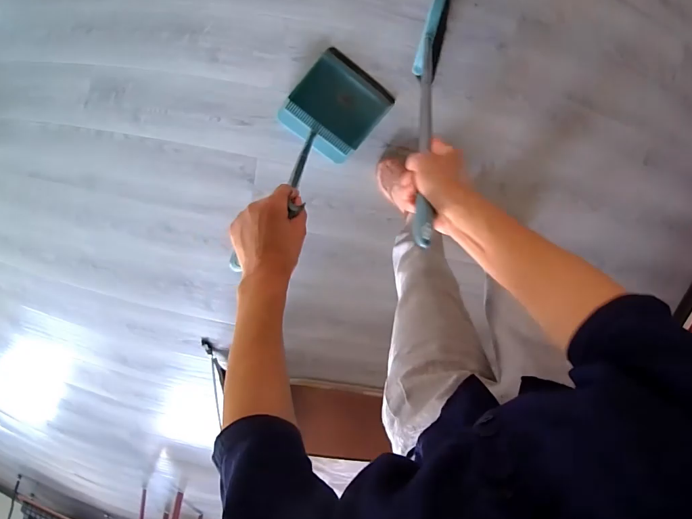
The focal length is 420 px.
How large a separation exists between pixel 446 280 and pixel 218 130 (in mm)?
773

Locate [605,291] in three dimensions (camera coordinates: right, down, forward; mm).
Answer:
(227, 30, 315)

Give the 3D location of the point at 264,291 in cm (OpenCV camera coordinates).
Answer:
(-8.5, 3.2, 42.6)

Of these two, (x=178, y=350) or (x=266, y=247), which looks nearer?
(x=266, y=247)

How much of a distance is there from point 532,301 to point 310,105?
0.854 m

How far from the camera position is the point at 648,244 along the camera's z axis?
48.40 inches

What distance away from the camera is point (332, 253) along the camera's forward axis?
4.215 ft

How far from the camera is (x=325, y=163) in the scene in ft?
3.588

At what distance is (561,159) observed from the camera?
1116 mm

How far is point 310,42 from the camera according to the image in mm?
985

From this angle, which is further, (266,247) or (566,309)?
(266,247)

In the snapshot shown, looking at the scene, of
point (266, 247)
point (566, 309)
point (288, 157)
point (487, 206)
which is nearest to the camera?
point (566, 309)

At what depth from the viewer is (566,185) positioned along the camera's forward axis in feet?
3.778

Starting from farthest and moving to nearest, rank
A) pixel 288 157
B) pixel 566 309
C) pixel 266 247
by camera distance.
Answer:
1. pixel 288 157
2. pixel 266 247
3. pixel 566 309

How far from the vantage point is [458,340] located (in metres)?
0.633

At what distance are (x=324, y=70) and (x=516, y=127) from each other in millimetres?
565

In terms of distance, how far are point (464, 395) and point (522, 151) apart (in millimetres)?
881

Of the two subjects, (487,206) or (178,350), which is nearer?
(487,206)

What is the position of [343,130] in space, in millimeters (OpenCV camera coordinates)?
(-14, -336, 1062)

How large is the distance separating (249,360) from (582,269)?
322 millimetres

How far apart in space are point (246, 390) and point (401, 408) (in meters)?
0.282

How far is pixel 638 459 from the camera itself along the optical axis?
17.7 cm

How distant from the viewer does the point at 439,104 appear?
1062mm
